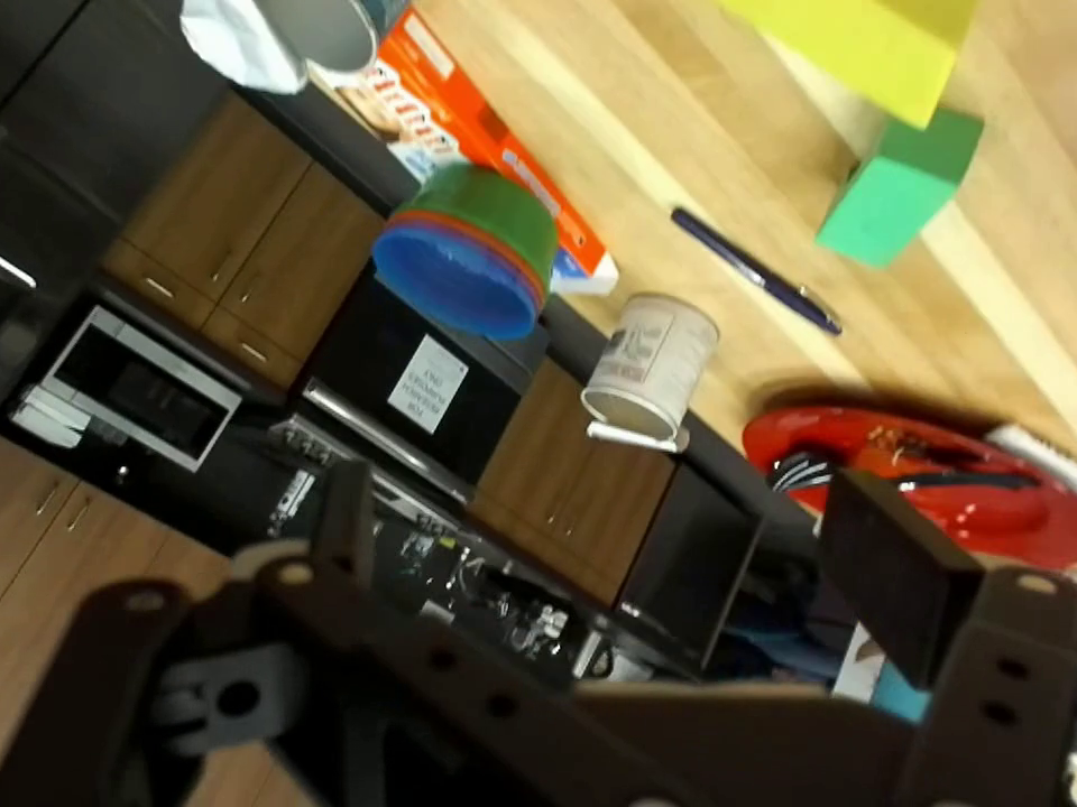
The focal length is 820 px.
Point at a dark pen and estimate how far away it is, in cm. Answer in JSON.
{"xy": [756, 274], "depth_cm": 52.3}
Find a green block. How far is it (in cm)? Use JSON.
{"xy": [902, 192], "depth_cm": 35.6}
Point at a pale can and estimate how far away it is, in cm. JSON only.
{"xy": [654, 352], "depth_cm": 59.4}
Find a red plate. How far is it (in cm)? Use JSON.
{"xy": [1059, 521], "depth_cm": 60.9}
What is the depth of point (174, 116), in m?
2.359
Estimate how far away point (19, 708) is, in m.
2.637
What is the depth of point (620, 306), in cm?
66.0
